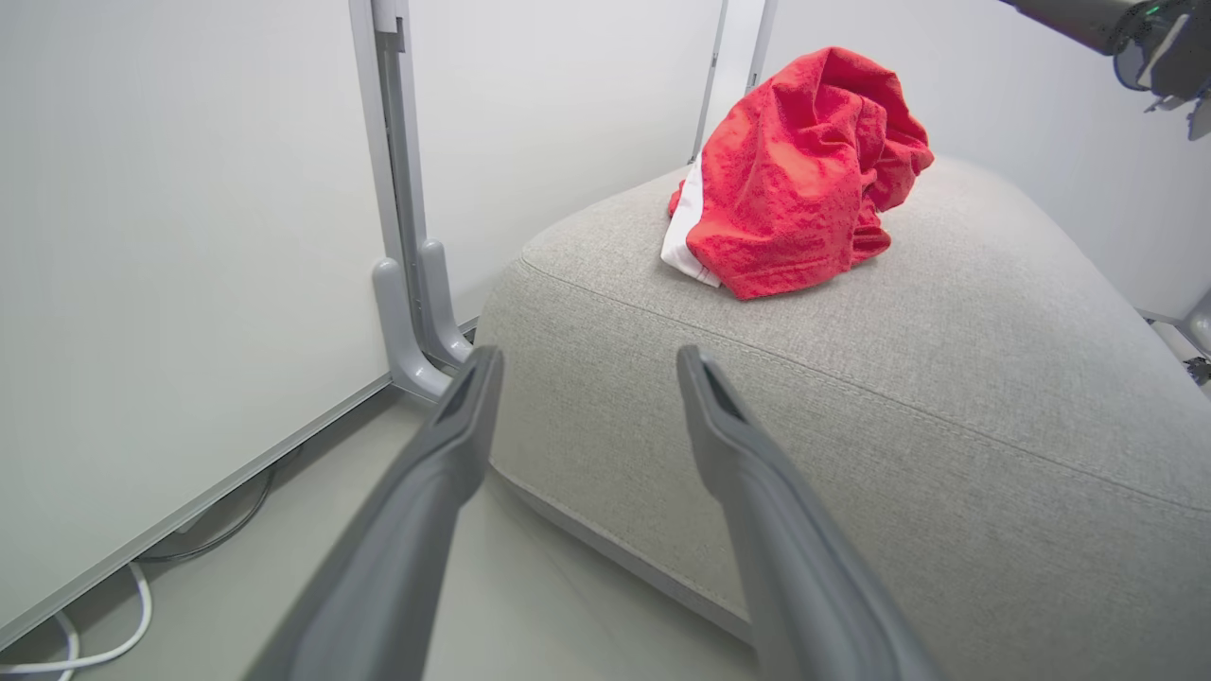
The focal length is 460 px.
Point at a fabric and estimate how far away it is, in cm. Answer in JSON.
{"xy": [814, 159], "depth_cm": 31.1}
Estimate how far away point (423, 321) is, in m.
0.673
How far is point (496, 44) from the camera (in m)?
0.619
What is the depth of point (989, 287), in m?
0.331
